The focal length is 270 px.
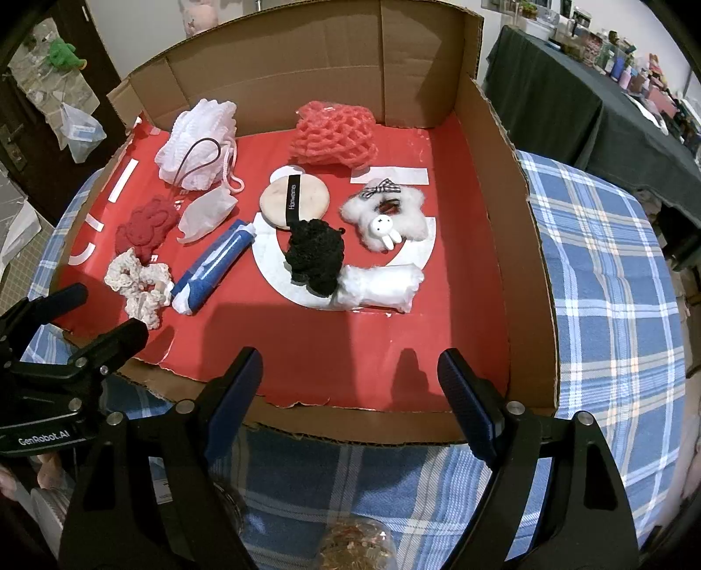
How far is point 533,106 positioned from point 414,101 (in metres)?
0.674

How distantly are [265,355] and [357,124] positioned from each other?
0.172 m

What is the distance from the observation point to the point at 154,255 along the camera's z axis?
202mm

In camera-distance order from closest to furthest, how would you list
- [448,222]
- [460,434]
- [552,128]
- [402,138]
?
[460,434]
[448,222]
[402,138]
[552,128]

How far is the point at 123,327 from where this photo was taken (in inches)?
4.01

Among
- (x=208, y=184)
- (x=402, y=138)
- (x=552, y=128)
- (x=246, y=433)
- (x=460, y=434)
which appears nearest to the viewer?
(x=460, y=434)

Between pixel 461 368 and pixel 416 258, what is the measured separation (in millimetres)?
97

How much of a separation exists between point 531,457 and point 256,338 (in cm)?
15.6

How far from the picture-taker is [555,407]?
68mm

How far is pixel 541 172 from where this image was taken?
208 millimetres

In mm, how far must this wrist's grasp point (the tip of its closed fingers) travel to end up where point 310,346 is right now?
36

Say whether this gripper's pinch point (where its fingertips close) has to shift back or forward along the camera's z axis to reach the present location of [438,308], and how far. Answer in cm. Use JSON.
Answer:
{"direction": "forward", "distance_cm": 3.1}

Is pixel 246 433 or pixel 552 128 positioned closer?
pixel 246 433

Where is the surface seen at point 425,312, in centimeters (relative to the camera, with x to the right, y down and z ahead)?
(4.7, 2.0, 15.9)

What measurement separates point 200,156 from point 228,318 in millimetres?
139

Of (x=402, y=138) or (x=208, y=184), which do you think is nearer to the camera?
(x=208, y=184)

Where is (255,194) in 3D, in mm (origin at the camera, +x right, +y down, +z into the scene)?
(-79, -73, 215)

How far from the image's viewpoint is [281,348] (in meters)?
0.157

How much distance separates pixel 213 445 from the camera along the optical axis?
0.198 ft

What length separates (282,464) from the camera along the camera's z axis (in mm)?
128

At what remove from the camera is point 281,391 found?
0.144m

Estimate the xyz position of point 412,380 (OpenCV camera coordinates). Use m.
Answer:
(0.036, 0.057, 0.142)

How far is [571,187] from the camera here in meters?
0.198

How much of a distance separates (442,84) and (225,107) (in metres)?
0.194

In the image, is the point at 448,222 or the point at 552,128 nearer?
the point at 448,222

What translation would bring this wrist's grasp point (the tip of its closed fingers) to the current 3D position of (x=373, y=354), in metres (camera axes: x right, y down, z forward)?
(0.013, 0.007, 0.022)

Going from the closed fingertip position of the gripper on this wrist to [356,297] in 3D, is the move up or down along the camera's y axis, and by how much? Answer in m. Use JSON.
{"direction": "up", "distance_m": 0.027}
